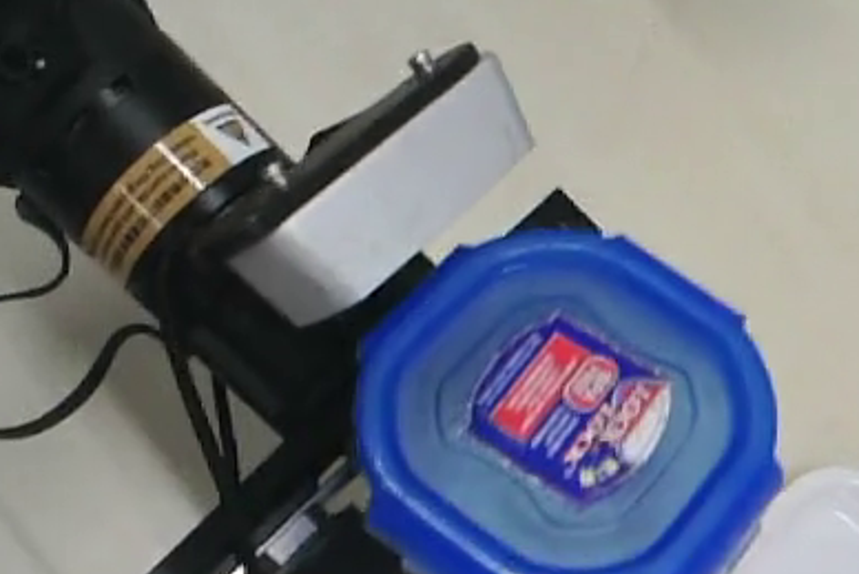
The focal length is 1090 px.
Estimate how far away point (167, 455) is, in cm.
41.1
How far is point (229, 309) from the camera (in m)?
0.282
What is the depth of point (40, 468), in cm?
40.0
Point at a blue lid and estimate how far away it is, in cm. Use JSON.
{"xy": [565, 406], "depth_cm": 25.3}
